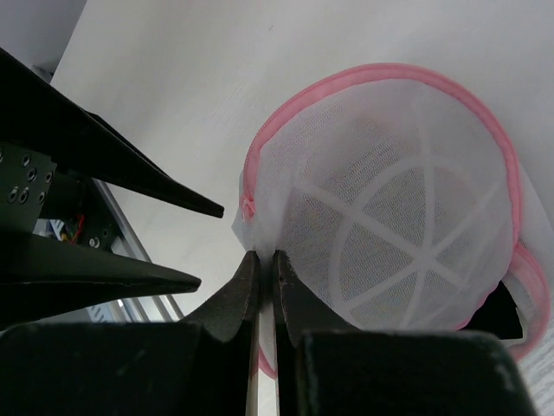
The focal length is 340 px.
distance from camera to the point at (326, 134)?
A) 6.4 cm
B) 27.7 cm
C) 13.3 cm
D) 3.1 cm

C

From where the camera is, is the point at (405, 282) the more distant one compared to the point at (538, 372)?
A) Yes
B) No

B

Nearer to camera: the point at (533, 268), or the point at (33, 273)?
A) the point at (533, 268)
B) the point at (33, 273)

B

Measure the point at (368, 397) to the point at (33, 273), straight line.
A) 11.1 cm
B) 4.1 cm
C) 18.3 cm
D) 6.8 cm

A

